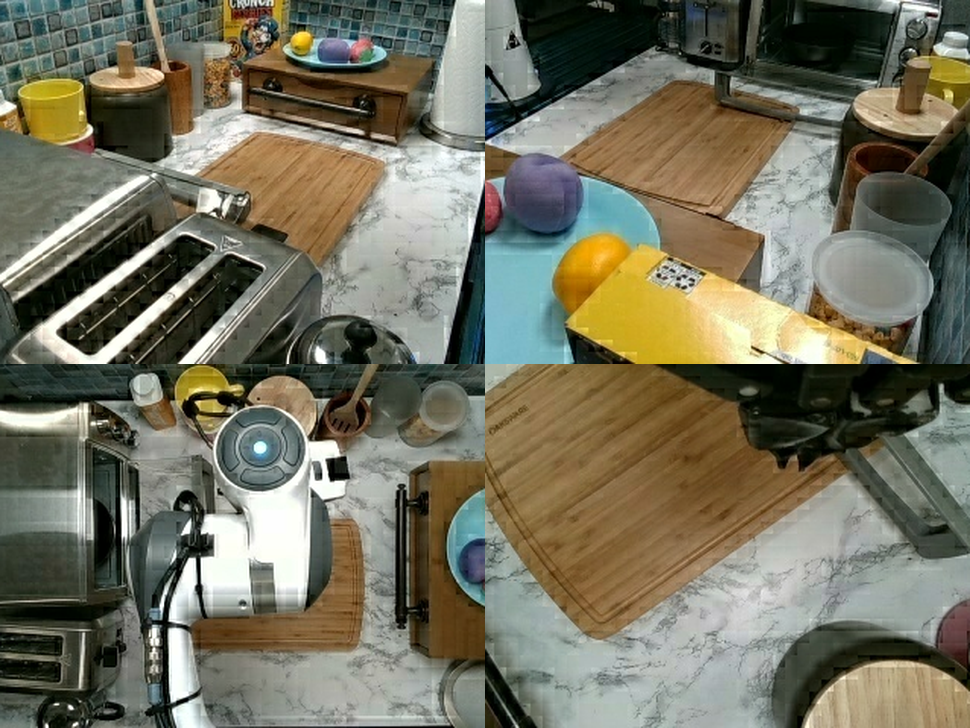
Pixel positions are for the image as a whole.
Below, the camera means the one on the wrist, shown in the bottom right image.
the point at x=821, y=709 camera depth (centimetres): 34
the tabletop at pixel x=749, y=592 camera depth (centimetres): 50
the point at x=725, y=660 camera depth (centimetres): 50
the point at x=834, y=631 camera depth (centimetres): 47
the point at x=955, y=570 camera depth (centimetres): 50
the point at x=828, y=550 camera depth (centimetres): 50
